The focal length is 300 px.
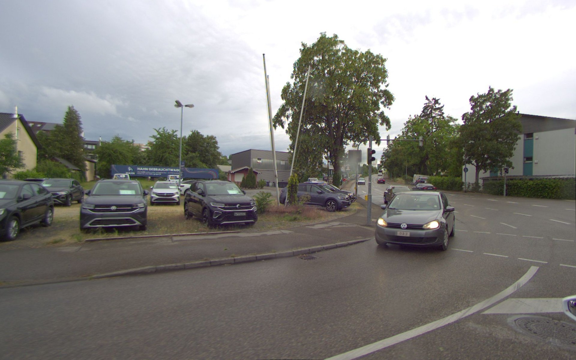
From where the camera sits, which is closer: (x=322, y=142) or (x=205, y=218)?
(x=205, y=218)

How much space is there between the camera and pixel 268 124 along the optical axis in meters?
13.5

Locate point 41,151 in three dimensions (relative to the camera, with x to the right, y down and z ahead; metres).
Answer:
(-40.30, -4.80, 47.94)

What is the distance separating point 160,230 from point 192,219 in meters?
2.67

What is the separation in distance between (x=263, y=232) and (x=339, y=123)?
21.4 m

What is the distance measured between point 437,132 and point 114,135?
214ft

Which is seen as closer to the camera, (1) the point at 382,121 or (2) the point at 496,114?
(1) the point at 382,121

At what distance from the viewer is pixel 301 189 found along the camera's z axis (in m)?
16.9

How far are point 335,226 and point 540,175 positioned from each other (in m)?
32.3

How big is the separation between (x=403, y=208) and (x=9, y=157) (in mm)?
32486

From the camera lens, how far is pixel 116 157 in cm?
5653

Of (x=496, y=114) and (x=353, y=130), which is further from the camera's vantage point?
(x=496, y=114)

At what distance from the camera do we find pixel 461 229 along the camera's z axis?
398 inches

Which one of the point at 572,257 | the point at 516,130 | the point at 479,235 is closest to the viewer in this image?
the point at 572,257

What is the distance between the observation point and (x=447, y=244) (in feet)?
25.2

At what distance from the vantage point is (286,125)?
27.6 m

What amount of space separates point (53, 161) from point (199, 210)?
4107cm

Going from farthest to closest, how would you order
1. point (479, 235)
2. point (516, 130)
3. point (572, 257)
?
1. point (516, 130)
2. point (479, 235)
3. point (572, 257)

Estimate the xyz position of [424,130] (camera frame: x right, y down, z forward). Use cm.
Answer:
(2983, -1094, 6575)

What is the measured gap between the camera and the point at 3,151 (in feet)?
83.1

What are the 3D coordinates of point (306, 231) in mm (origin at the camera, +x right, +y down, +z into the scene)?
(515, 1466, 9187)

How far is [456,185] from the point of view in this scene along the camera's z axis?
39995mm

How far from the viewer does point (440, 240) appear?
7690 mm
